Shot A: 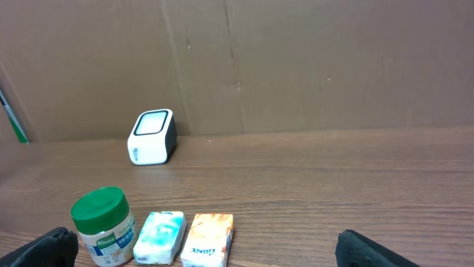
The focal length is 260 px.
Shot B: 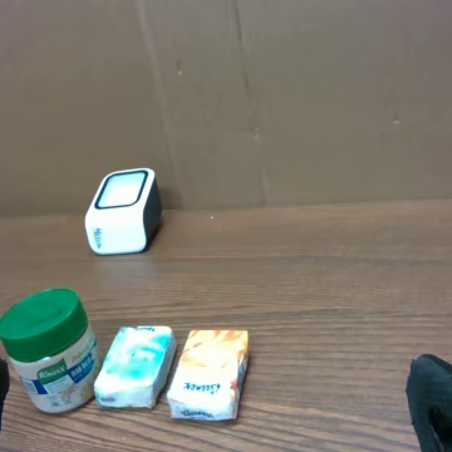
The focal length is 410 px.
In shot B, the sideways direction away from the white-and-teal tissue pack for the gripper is right.
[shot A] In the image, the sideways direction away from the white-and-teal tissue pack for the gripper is right.
